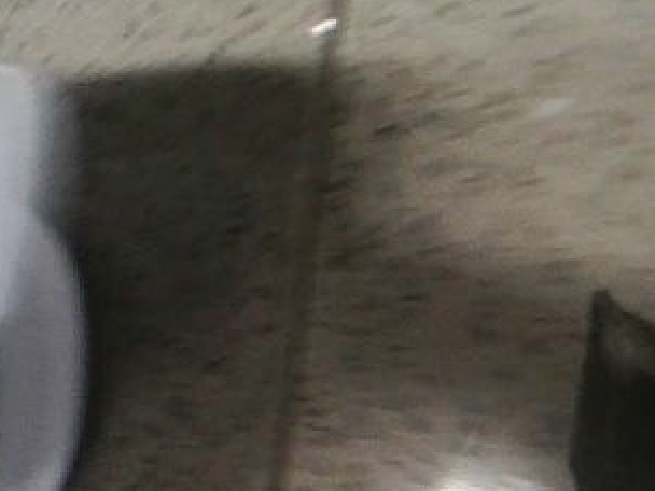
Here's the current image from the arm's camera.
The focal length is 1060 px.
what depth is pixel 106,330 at ~21.8 centimetres
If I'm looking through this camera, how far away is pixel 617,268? ~16.5 centimetres
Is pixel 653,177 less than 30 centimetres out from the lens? yes
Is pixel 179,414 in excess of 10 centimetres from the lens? yes
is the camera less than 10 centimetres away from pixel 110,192 no
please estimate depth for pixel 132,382 ~21.3 centimetres
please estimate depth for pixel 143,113 ~22.0 centimetres
